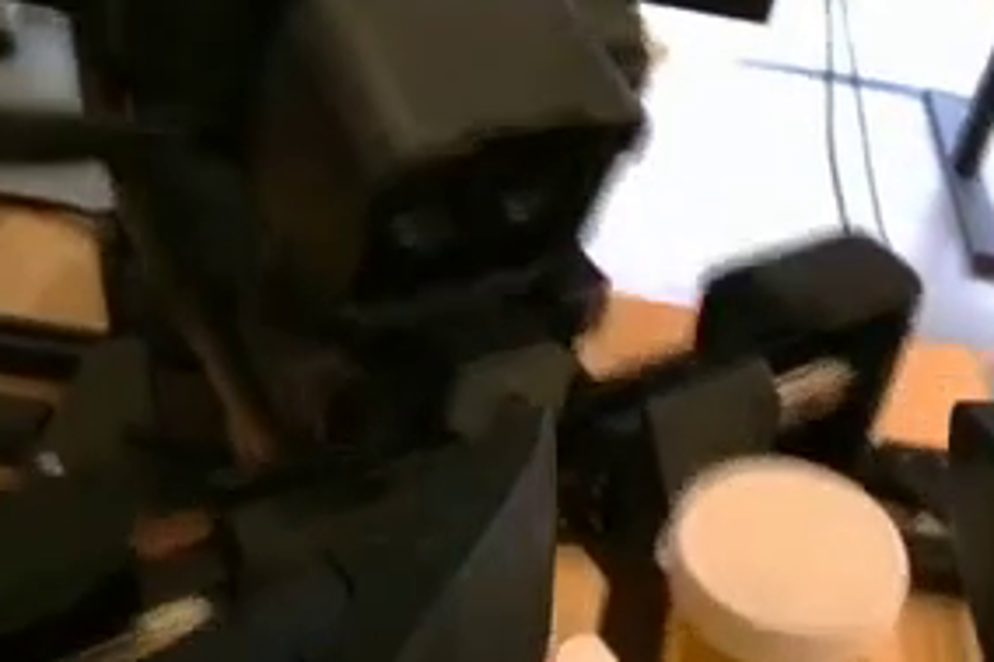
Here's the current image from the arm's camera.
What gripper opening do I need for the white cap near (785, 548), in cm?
2.6 cm

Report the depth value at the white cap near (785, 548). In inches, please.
4.9 in

